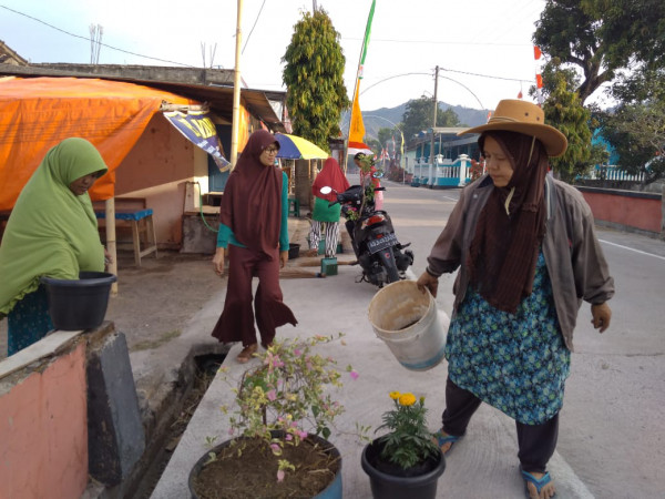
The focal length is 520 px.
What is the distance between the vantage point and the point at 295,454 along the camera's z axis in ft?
7.30

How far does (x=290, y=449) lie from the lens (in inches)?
88.5

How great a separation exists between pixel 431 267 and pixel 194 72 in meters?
12.9

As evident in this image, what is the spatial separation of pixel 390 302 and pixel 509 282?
867 millimetres

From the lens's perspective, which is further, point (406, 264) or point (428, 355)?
point (406, 264)

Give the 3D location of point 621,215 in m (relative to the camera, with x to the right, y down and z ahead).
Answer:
(7.86, -0.92, 14.25)

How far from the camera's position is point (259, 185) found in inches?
150

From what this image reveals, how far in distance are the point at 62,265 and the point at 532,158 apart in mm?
2308

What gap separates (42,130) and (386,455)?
486 cm

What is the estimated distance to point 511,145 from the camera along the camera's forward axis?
223cm

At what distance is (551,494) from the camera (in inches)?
96.0

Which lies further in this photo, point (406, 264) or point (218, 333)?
point (406, 264)

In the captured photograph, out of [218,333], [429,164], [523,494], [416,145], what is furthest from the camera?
[416,145]

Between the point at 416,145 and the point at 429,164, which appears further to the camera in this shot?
the point at 416,145

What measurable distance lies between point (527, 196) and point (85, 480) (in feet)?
7.74

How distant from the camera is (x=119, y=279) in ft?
22.5

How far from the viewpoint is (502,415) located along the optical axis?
321cm

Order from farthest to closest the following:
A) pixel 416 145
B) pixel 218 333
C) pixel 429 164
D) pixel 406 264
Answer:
pixel 416 145 > pixel 429 164 > pixel 406 264 > pixel 218 333

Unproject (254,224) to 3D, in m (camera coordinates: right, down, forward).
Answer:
(-0.57, -0.18, 3.81)

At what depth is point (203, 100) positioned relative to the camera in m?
7.73

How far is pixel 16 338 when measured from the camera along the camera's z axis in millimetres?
2873

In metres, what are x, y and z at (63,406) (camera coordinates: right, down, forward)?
(-1.12, 0.65, 2.18)

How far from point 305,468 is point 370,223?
4.34 m
